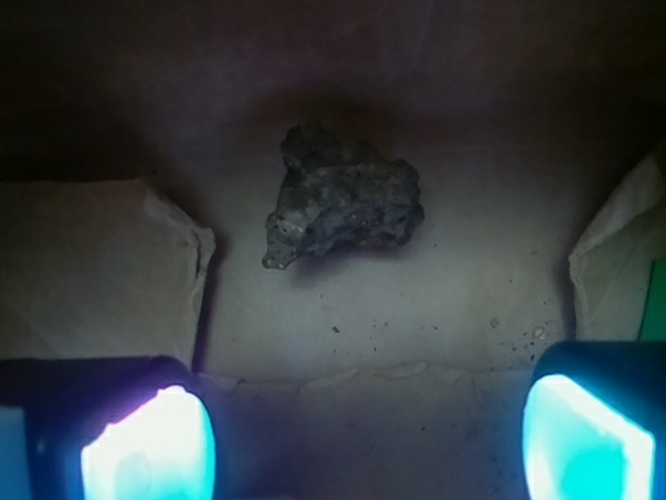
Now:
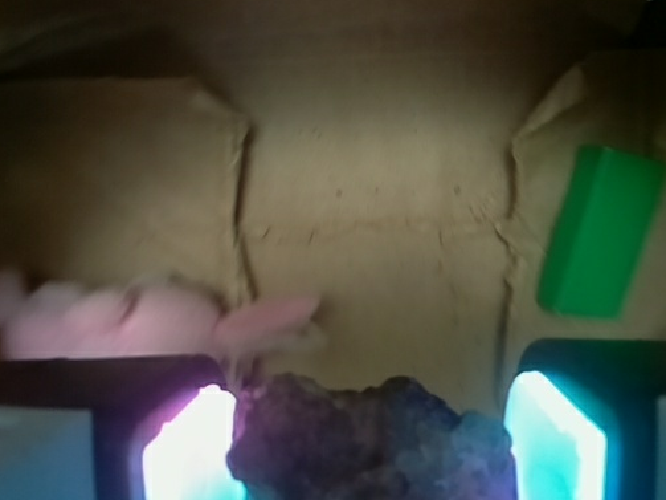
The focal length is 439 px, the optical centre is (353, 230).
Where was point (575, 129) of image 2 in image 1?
[645, 239]
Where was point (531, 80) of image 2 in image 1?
[582, 178]
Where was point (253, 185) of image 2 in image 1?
[222, 319]
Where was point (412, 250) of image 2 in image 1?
[436, 406]
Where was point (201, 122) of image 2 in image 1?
[158, 238]
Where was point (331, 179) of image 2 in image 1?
[325, 311]
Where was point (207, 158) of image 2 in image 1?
[162, 284]
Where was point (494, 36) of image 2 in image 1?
[531, 125]
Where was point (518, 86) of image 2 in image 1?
[565, 187]
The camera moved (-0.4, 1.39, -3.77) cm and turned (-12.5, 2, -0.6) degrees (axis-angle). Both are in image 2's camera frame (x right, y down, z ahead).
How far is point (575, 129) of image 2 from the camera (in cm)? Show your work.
Same point in image 1: (645, 239)
Lens distortion: too large to triangulate
Depth: about 15.2 cm
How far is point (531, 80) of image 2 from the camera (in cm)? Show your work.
Same point in image 1: (582, 178)
Lens distortion: small
Corrected for the turn = (582, 178) rotated by (12.5, -2, 0.6) degrees = (575, 81)
Disparity in x = 575 - 531 = 44 px
Pixels from centre = 575 - 353 = 222 px
Depth = (focal length * move right - pixels from centre * move ahead) / disparity = (439 * (-0.4) - 222 * (-3.77)) / 44 = (-175.6 - (-836.94)) / 44 = 661.34 / 44 = 15.0 cm
